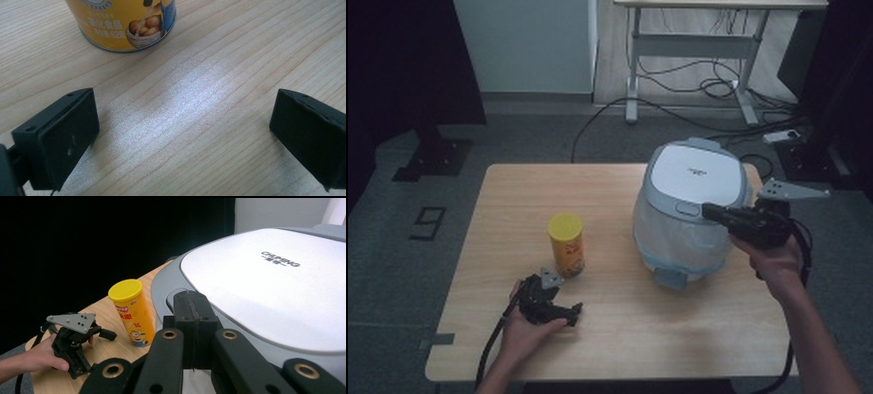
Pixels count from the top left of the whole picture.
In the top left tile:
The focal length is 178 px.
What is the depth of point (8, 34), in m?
0.121
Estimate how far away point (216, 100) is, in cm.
10.4
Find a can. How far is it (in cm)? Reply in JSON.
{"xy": [126, 20], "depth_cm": 9.4}
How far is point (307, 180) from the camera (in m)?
0.088
